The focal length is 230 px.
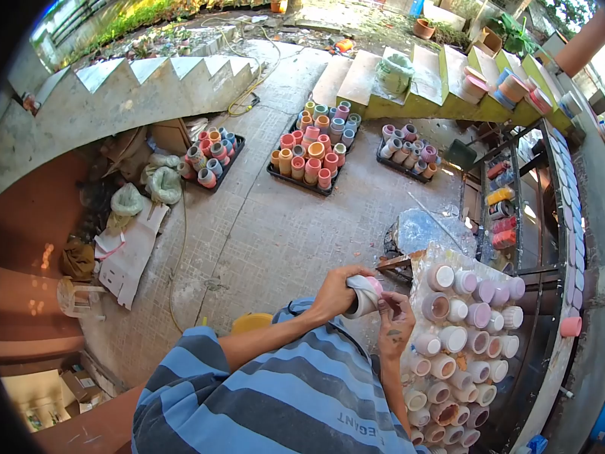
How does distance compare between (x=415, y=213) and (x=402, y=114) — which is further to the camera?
(x=402, y=114)

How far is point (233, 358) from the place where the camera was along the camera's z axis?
0.325m

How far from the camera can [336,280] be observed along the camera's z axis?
16.22 inches

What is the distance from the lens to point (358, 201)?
160.7cm

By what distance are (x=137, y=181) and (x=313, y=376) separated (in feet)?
6.775

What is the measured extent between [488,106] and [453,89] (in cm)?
27.7

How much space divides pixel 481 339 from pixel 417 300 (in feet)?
1.086

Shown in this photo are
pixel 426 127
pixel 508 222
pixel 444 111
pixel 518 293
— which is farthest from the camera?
pixel 426 127

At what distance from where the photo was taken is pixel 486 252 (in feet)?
3.902

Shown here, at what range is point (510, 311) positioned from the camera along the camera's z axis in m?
0.639

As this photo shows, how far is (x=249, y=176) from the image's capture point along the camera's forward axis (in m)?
1.650

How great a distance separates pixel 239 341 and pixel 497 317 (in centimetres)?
95.2

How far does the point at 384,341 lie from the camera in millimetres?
368

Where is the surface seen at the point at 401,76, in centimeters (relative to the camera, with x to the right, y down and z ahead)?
(65.1, -106.3, 125.7)

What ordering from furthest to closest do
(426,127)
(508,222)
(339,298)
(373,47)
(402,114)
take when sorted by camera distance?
(373,47) > (426,127) > (402,114) > (508,222) > (339,298)

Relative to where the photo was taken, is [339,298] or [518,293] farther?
[518,293]

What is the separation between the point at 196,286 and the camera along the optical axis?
1.432 meters

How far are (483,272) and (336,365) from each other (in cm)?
85.3

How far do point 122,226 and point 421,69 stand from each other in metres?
2.562

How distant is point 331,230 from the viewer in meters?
1.560

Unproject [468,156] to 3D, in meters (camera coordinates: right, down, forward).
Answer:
(1.462, -0.652, 1.610)

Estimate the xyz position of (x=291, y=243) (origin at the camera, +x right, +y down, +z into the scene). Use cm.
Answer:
(-7.4, 11.0, 153.3)
